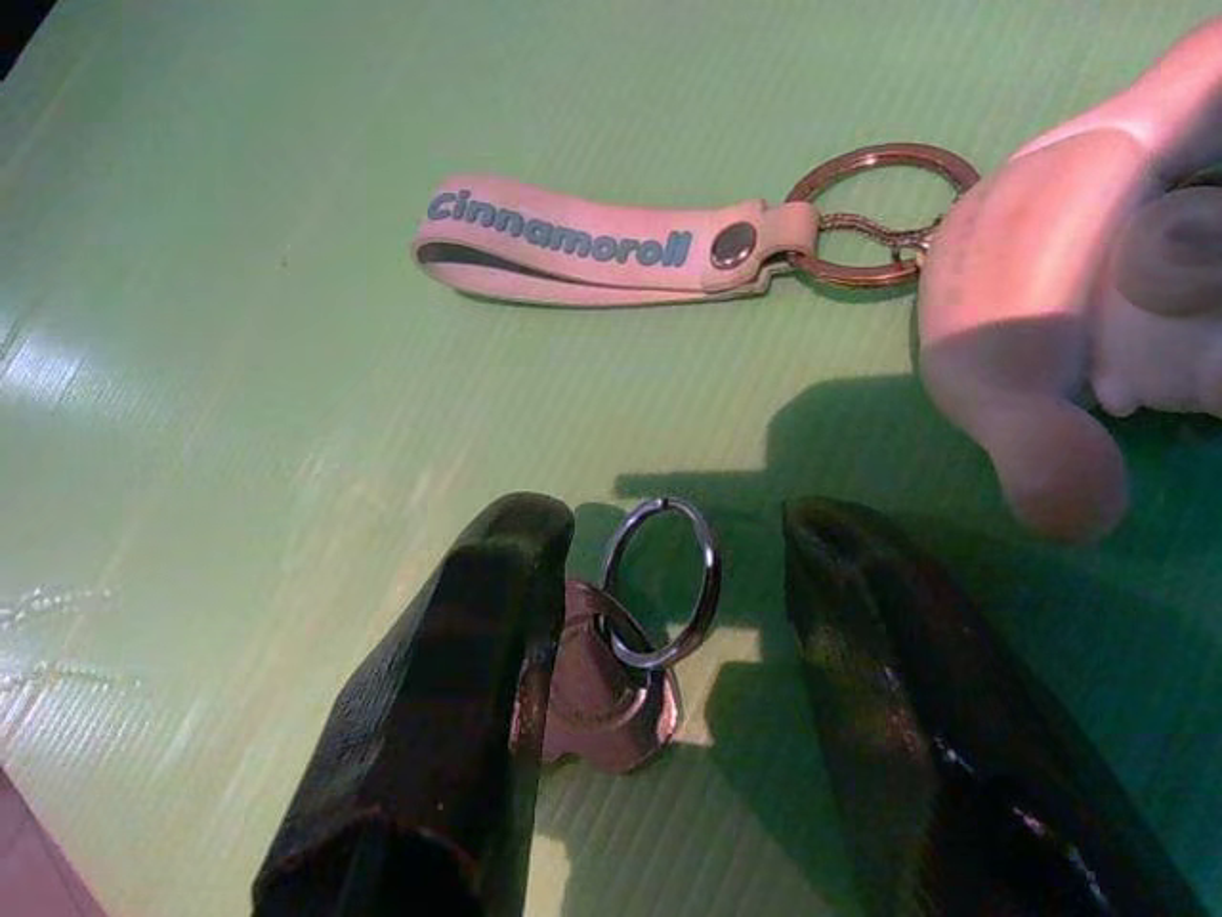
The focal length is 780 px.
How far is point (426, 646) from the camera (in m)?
0.070
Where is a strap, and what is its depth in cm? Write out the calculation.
Location: (493, 237)
Edges: (419, 231), (781, 262)
Span in pixels = √((781 − 419)² + (262 − 231)²) = 363 px
True span ≈ 6.3 cm
Depth = focal length × true span ÷ span in pixels = 780 × 6.3 ÷ 363 = 13.5 cm
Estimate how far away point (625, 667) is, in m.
0.112
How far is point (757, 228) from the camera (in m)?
0.122
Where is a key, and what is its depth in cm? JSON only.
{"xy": [613, 711], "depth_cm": 11.0}
